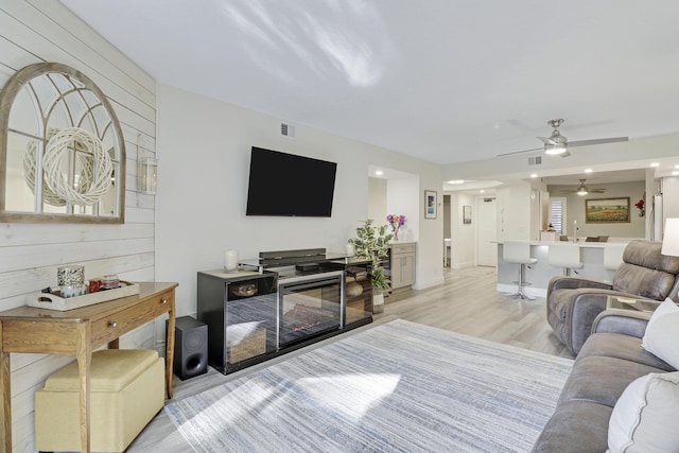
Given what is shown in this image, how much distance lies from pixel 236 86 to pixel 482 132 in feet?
10.5

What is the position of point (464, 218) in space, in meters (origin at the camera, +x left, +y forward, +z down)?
(-3.61, 9.67, -0.25)

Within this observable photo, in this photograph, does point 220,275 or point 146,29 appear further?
point 220,275

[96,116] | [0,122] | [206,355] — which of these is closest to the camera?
[0,122]

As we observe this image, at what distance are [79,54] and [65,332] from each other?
5.56ft

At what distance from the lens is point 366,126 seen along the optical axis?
4270 mm

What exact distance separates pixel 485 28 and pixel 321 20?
3.41 ft

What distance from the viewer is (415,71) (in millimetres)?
2713

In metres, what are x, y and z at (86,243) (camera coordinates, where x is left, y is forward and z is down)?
(1.63, 2.15, 0.11)

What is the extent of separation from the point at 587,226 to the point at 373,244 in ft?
27.7

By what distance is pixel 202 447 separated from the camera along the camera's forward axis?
1.85 metres

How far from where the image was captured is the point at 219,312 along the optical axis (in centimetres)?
281

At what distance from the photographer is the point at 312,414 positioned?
2168mm

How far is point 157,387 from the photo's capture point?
2115 millimetres

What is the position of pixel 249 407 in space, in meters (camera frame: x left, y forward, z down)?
(0.60, 2.24, 1.22)

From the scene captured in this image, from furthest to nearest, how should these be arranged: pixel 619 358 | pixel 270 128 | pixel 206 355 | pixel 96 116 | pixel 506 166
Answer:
pixel 506 166 → pixel 270 128 → pixel 206 355 → pixel 96 116 → pixel 619 358

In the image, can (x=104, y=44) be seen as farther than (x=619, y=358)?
Yes

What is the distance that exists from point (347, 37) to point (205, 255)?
2.30 metres

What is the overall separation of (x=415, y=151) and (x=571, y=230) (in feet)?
24.4

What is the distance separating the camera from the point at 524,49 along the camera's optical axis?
2.38m

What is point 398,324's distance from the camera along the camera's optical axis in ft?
13.5

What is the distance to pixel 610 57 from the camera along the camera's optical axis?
2504mm
